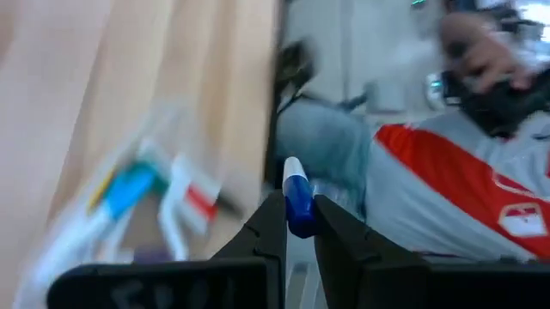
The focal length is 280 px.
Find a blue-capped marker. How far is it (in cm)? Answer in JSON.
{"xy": [296, 199], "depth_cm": 10.0}
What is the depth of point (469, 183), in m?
0.59
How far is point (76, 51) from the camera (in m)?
0.20
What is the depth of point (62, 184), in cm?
18.3
